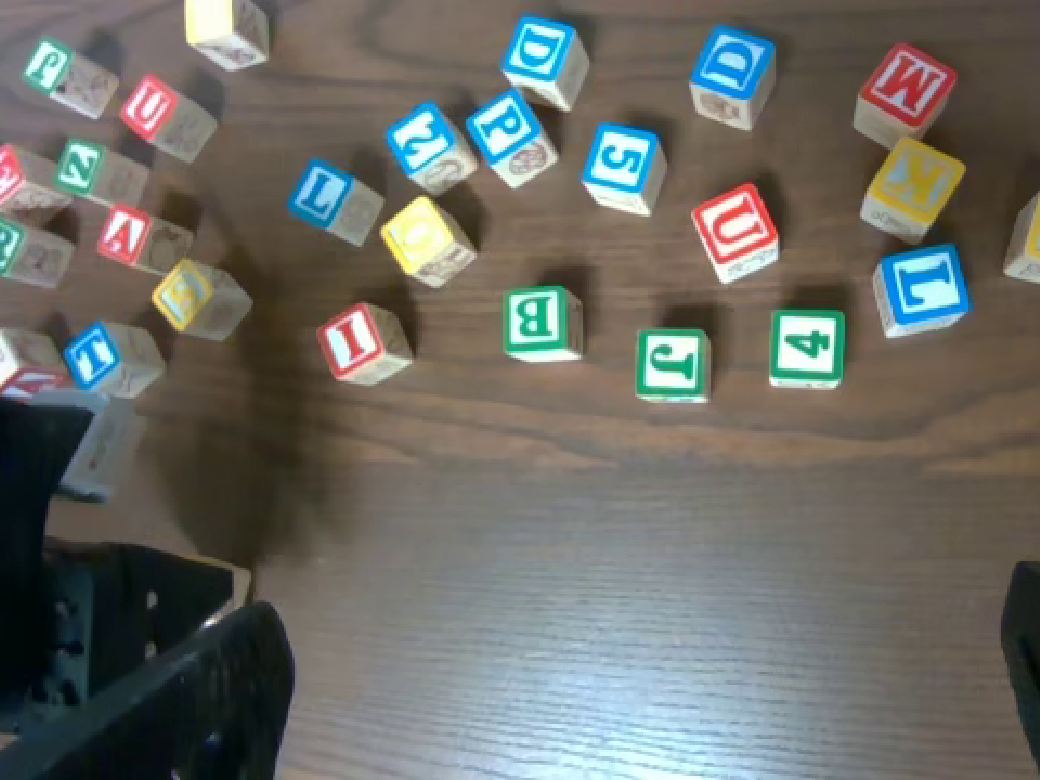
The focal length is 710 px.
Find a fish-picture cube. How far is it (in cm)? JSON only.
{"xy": [733, 74], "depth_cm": 31.6}
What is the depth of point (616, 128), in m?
0.326
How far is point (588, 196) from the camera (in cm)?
35.9
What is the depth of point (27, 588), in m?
0.256
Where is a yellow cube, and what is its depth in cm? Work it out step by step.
Position in the image: (913, 187)
Edges: (878, 174), (944, 207)
Span in the image = sqrt((944 - 878)^2 + (207 - 174)^2) = 74 px
Actual span: about 3.0 cm
Distance = focal length * actual span / span in the image = 710 * 3.0 / 74 = 28.8 cm
